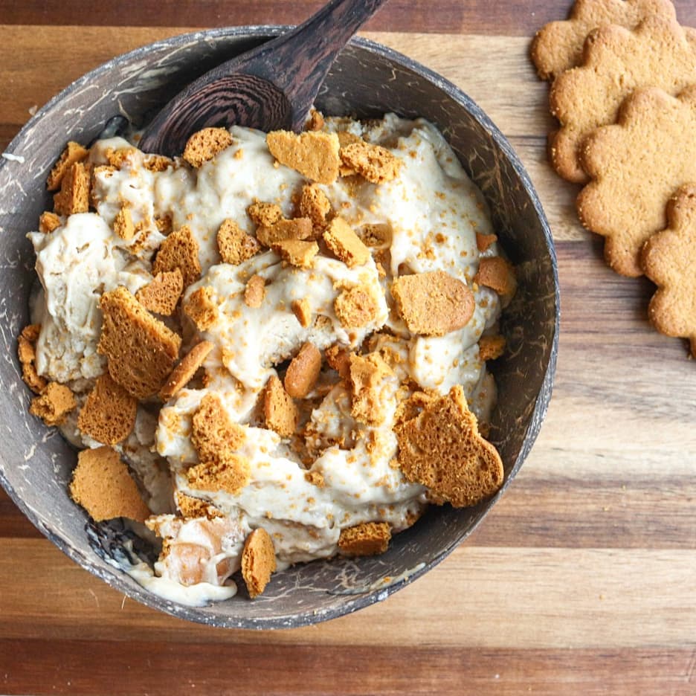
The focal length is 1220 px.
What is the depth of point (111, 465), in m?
0.30
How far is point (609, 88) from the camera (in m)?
0.32
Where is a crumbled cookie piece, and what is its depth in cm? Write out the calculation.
Pixel: (449, 452)
Edges: (419, 413), (483, 498)
Span in pixels = sqrt((483 - 419)^2 + (498 - 413)^2) = 106 px
Real span ≈ 2.5 cm
Distance = focal length * real span / span in pixels = 1220 * 2.5 / 106 = 28.8 cm
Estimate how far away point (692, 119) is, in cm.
32.1
